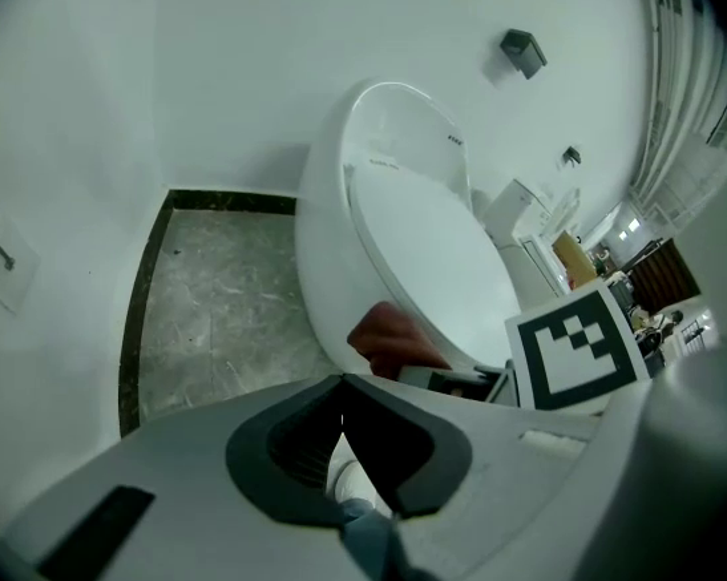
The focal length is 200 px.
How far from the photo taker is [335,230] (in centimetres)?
30.6

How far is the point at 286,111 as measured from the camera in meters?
0.456

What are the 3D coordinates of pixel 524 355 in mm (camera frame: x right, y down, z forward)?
(86, 36, 91)

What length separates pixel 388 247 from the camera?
9.64 inches

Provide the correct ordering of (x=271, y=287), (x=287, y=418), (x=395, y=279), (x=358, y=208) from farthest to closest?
(x=271, y=287), (x=358, y=208), (x=395, y=279), (x=287, y=418)

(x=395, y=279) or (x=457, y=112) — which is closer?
(x=395, y=279)

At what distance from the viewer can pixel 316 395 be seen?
0.085m

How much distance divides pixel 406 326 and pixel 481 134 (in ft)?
3.450

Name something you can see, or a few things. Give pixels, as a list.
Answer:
- small dark fitting (520, 51)

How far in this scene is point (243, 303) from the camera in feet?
1.761

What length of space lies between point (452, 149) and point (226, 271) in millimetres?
758

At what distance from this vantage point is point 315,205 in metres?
0.361

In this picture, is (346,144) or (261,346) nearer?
(346,144)

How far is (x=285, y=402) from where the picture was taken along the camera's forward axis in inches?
2.95

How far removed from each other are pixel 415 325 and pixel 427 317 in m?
0.016

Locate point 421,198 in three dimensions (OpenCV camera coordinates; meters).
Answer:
(0.110, -0.167, 0.343)

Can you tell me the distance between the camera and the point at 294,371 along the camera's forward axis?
1.671 feet

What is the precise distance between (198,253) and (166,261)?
4.32 inches
